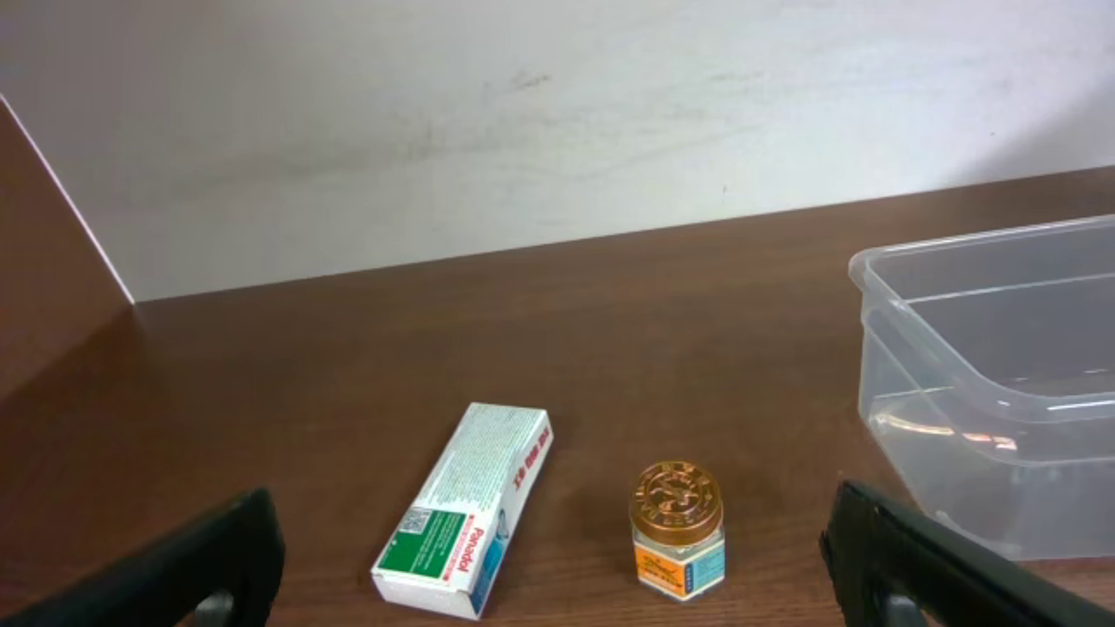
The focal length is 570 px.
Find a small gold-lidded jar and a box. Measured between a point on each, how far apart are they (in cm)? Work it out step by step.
Small gold-lidded jar: pixel (675, 498), depth ≈ 23.9 cm
Box: pixel (436, 568), depth ≈ 25.1 cm
Offset across the image ≈ 11.0 cm
Depth offset = 25.1 - 23.9 = 1.2 cm
Straight-line distance = √(offset across the image² + depth offset²) = √(11.0² + 1.2²) = 11.1 cm
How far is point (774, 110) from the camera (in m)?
0.557
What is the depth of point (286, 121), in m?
0.571
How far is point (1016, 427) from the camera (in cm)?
20.2
